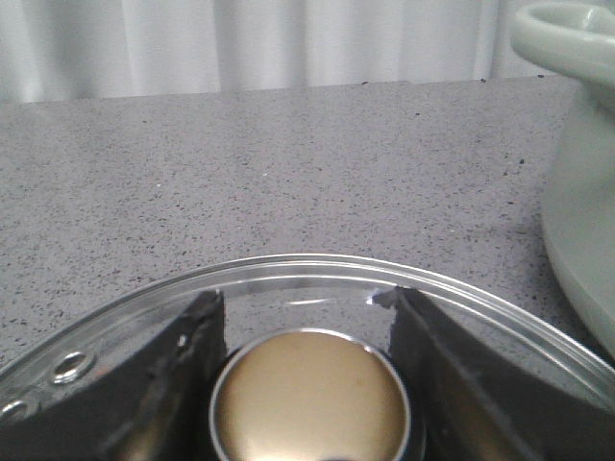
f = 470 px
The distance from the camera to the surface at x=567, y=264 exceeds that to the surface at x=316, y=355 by 0.054 m.
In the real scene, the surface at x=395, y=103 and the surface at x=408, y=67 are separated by 0.068 m, point to point.
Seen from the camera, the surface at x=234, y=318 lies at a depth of 0.218 m.
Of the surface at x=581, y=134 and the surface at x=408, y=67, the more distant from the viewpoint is the surface at x=408, y=67.
